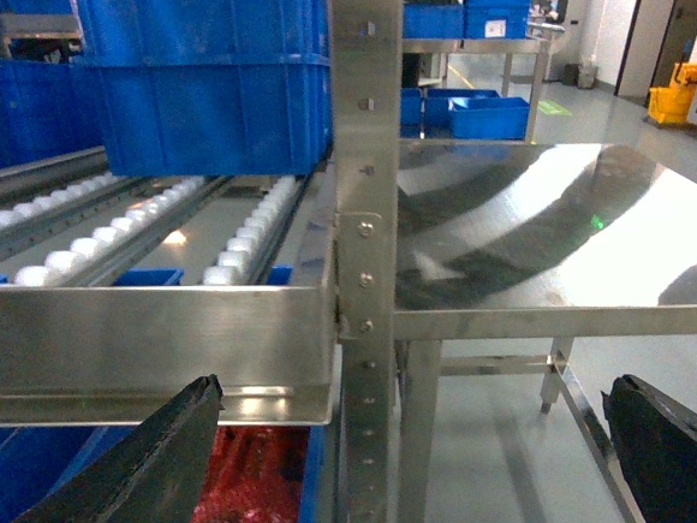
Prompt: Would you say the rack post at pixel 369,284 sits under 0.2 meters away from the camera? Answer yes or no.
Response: No

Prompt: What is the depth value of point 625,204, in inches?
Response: 28.7 inches

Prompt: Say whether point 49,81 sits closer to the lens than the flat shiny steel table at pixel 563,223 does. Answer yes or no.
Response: No

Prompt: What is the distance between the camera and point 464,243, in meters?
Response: 0.625 meters

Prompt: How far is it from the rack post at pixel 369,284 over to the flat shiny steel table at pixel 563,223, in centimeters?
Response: 39.1 centimeters

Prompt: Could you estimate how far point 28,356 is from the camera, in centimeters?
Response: 29.4 centimeters

